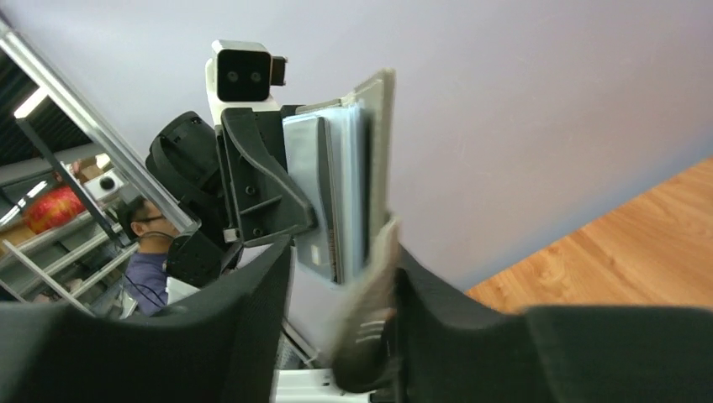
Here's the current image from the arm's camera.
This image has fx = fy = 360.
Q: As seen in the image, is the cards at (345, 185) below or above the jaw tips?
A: The cards at (345, 185) appears above the jaw tips in the image.
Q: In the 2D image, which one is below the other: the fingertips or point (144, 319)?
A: Point (144, 319) appears below the fingertips in the 2D image.
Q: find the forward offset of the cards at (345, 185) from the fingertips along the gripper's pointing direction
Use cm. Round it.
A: 3 cm along the approach axis.
